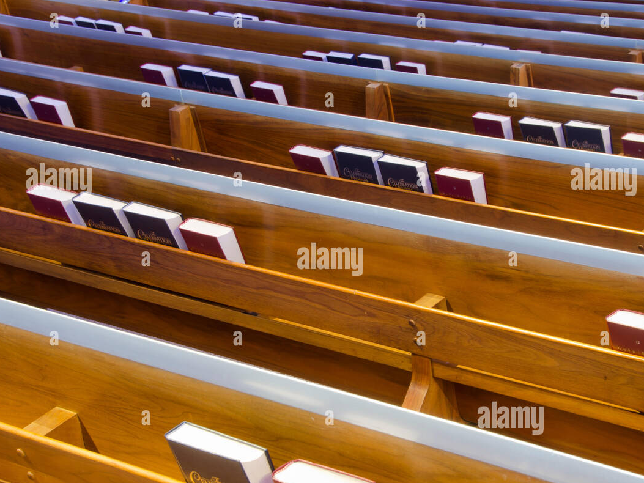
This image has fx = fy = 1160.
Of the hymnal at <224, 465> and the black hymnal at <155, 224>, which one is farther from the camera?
The black hymnal.

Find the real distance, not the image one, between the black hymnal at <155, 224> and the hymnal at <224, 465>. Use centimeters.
94.1 cm.

